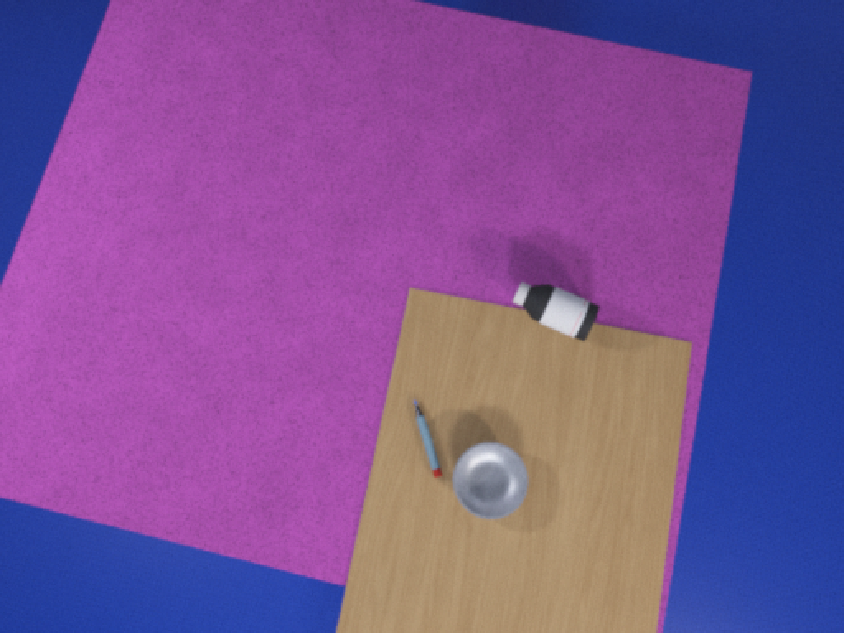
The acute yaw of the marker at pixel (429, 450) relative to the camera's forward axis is 16°.
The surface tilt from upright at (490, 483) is 90°.
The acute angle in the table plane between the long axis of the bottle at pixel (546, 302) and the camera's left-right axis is 24°.
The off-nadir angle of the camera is 14°.
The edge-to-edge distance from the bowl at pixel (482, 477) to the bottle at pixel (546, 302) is 170 millimeters.
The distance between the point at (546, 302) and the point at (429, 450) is 248 millimeters.
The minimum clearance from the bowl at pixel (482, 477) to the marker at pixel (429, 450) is 20 millimeters.
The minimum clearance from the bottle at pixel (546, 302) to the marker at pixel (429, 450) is 186 millimeters.
